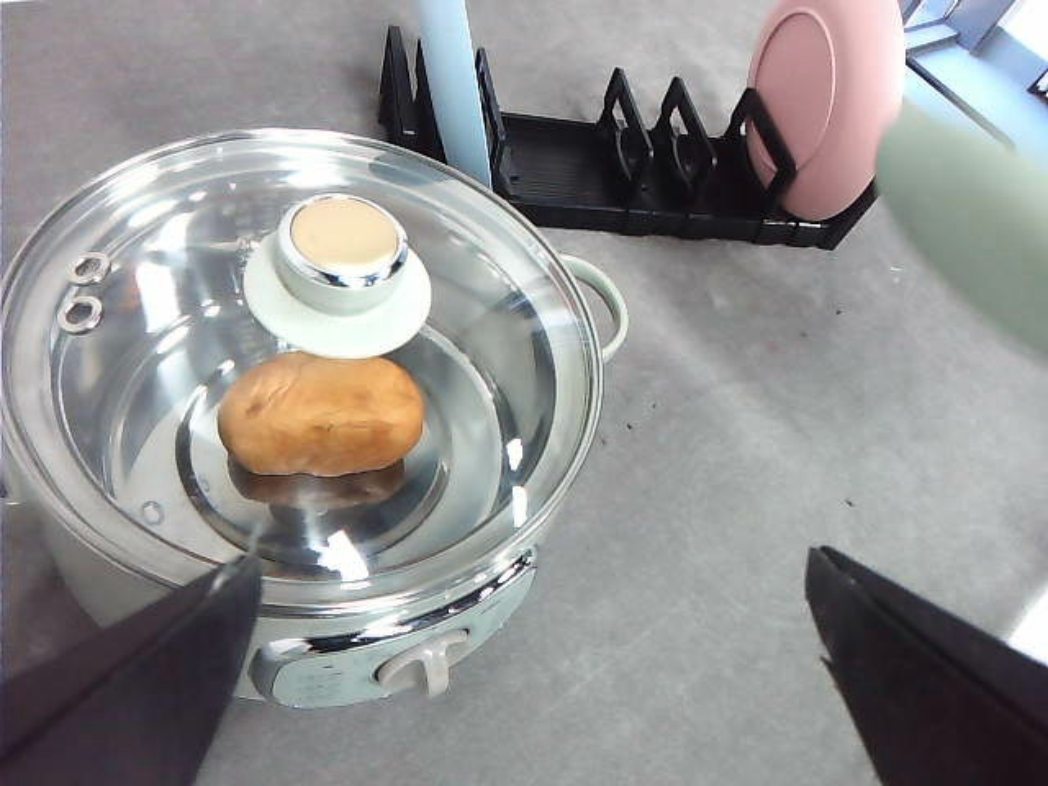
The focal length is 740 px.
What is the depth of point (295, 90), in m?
0.607
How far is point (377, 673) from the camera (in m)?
0.293
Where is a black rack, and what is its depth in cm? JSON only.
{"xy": [619, 176], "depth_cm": 62.7}
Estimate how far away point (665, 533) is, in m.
0.470
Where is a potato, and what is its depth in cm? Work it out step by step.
Pixel: (303, 413)
Endpoints: (220, 411), (423, 417)
Apparent size = sqrt((423 - 220)^2 + (417 - 411)^2) = 203 px
Physical size: about 9.2 cm
Distance = focal length * physical size / apparent size = 740 * 9.2 / 203 = 33.5 cm
